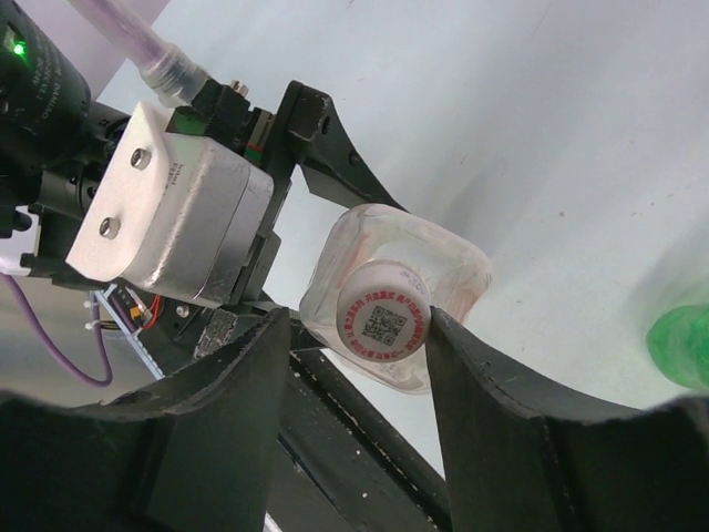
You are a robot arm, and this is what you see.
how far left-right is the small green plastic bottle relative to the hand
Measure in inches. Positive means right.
+8.3
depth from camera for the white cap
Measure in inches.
5.6
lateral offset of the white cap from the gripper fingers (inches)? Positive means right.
+0.3
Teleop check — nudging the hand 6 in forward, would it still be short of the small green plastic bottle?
no
